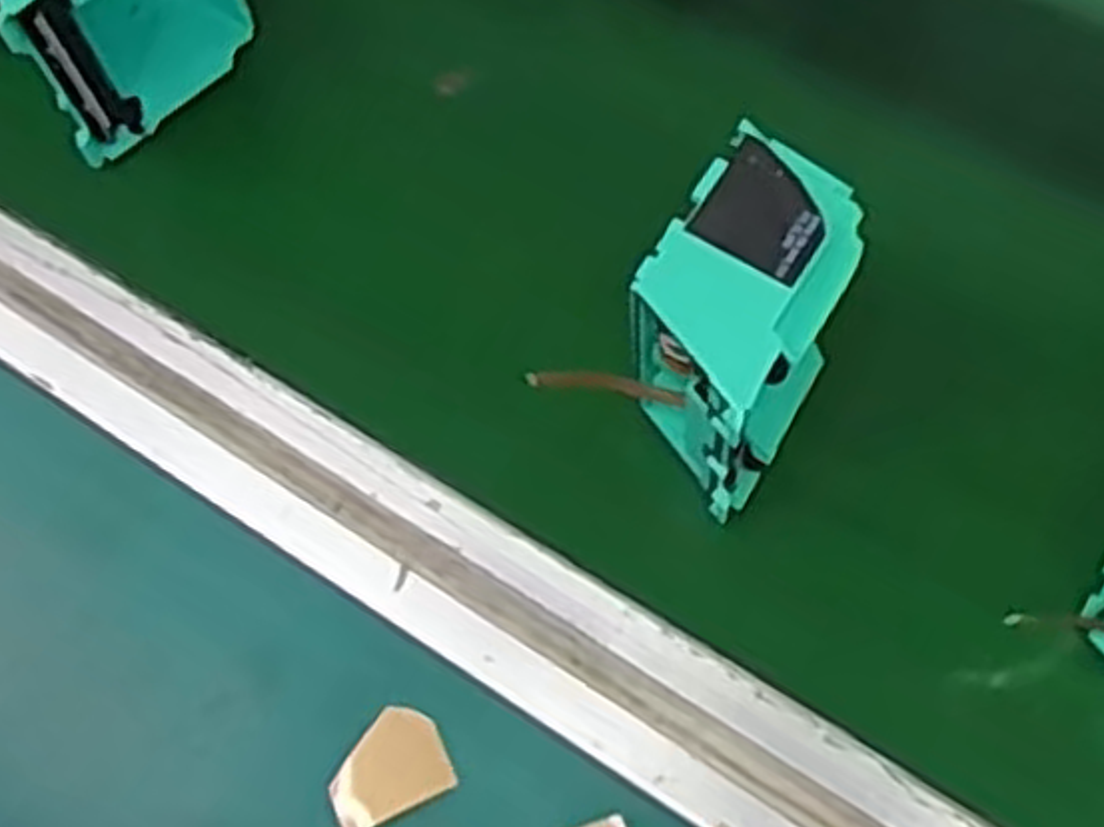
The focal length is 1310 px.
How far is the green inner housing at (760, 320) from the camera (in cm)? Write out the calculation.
Endpoints: (812, 160), (665, 442)
Physical size ≈ 8.1 cm
Apparent size = √((812 - 665)² + (442 - 160)²) = 318 px
Depth = focal length · physical size / apparent size = 1310 · 8.1 / 318 = 33.4 cm
